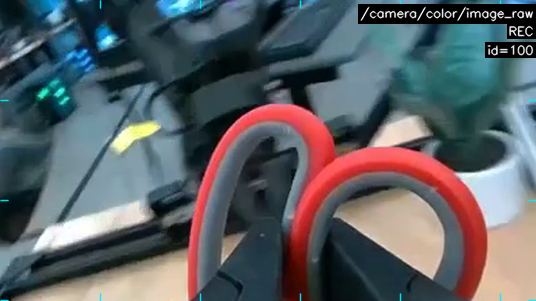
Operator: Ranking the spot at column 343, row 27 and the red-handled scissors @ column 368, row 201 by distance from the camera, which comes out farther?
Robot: the spot at column 343, row 27
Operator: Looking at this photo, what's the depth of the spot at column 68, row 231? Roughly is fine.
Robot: 74 centimeters
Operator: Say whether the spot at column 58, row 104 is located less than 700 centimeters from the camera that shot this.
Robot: yep
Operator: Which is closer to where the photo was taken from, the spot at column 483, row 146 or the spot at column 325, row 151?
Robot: the spot at column 325, row 151
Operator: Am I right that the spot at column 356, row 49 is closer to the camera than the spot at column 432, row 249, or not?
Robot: nope
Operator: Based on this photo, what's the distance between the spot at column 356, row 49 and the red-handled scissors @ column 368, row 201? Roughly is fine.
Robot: 44 centimeters
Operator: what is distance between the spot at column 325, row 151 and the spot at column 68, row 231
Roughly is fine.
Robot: 74 centimeters
